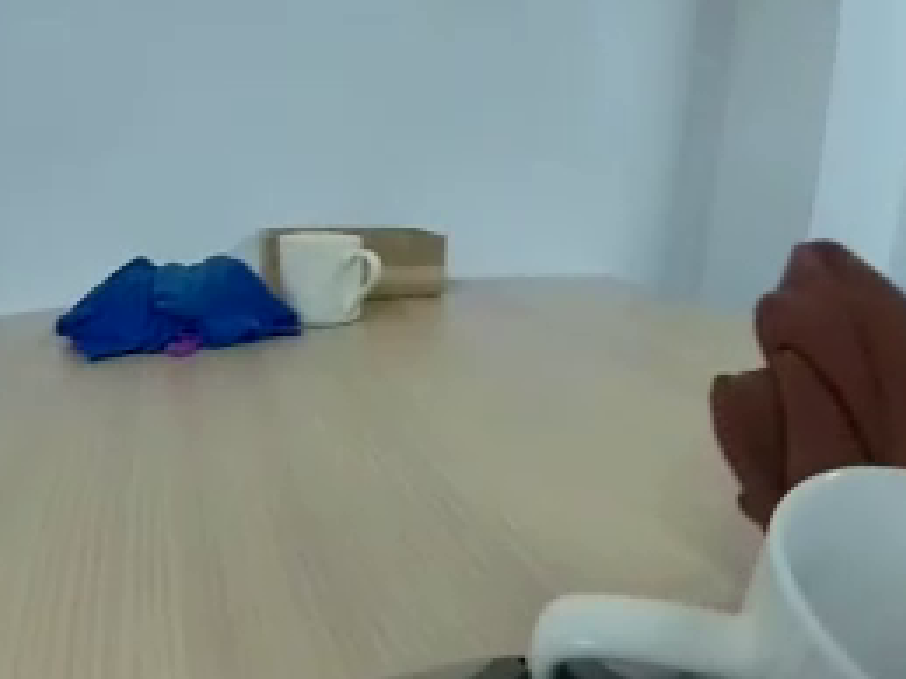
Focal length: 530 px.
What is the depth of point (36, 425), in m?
0.280
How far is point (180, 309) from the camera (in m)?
0.425
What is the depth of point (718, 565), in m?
0.225
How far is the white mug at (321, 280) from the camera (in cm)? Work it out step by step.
Physical size ≈ 9.7 cm
Edge pixels: (281, 280), (376, 280)
Apparent size = 376 − 281 = 95 px
Distance = focal length × physical size / apparent size = 530 × 9.7 / 95 = 54.1 cm
